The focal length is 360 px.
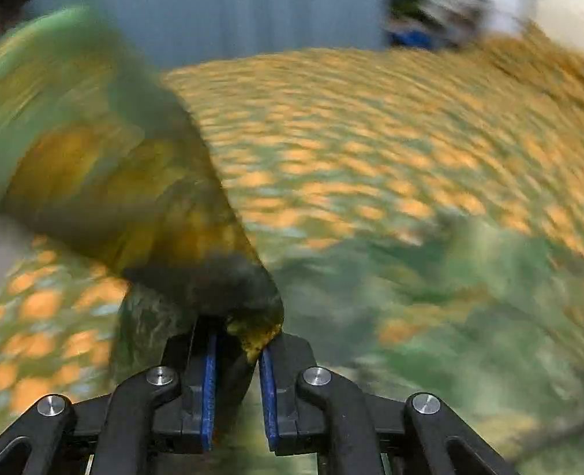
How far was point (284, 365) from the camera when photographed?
85 millimetres

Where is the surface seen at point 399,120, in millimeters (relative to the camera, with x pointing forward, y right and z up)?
(817, 272, 280)

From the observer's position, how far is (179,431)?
0.202ft

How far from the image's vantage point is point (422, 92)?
100.0 cm

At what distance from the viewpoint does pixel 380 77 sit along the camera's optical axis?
114.0cm

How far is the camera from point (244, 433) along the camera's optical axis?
252 mm

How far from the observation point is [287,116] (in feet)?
2.858

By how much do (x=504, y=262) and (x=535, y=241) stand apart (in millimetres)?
73

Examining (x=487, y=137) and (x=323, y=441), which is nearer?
(x=323, y=441)

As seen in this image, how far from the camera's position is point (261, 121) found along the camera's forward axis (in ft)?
2.804

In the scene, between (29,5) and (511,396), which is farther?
(29,5)

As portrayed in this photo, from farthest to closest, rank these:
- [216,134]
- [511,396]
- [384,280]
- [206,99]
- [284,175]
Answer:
[206,99] → [216,134] → [284,175] → [384,280] → [511,396]

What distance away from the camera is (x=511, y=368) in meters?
0.287

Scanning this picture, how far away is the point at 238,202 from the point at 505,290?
423 millimetres

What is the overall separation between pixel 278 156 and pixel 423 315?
0.447m

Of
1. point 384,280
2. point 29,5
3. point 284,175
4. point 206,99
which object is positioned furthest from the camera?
point 29,5

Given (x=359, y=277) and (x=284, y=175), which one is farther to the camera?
(x=284, y=175)

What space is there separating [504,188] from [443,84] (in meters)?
0.672

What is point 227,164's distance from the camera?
684 mm

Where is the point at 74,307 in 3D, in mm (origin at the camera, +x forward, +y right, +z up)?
(393, -277, -96)

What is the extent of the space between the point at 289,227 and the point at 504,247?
1.001 feet

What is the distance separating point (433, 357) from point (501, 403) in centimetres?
8.7

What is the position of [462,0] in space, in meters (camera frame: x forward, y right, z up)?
(1.744, 1.188, 1.479)
